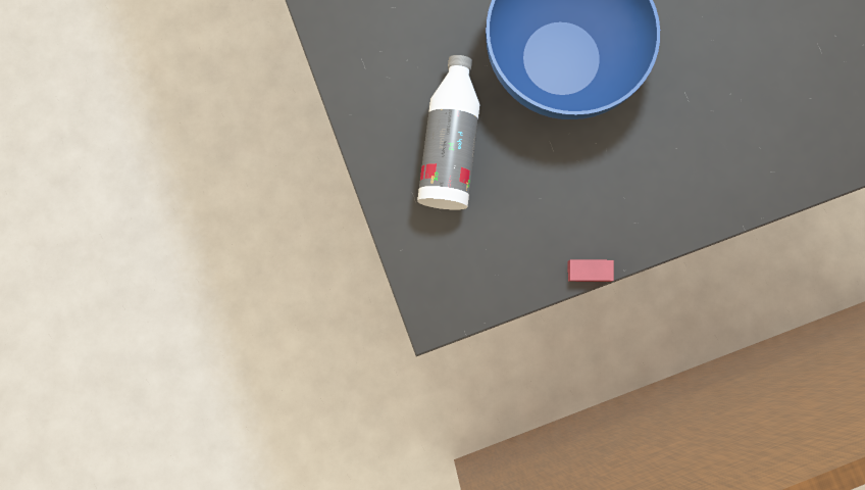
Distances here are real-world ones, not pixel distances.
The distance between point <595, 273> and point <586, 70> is 268 mm.
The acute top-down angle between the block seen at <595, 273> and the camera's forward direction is 90 deg.
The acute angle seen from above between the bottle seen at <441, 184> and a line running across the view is 83 deg.
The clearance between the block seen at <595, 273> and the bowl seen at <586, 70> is 173 mm.
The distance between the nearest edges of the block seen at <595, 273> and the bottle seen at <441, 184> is 144 mm.
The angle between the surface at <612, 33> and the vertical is 46 deg.
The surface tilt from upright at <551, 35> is 90 deg.
